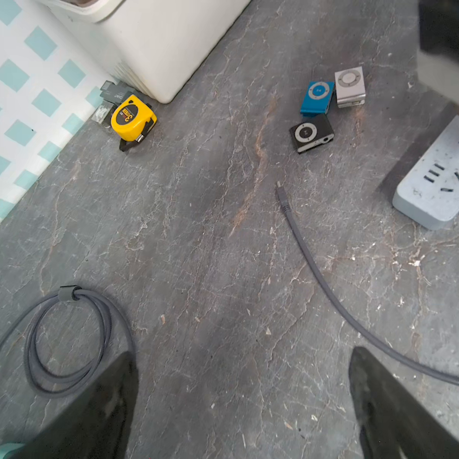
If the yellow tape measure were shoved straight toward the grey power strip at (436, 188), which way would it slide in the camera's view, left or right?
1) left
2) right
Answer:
2)
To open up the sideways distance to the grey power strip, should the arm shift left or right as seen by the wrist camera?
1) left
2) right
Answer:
1)
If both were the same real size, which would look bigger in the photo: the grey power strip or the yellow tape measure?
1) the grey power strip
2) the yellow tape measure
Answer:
1)
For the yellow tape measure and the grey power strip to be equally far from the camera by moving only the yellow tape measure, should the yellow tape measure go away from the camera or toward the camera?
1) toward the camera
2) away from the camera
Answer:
1)
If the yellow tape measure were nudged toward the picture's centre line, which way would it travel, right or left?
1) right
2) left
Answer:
1)
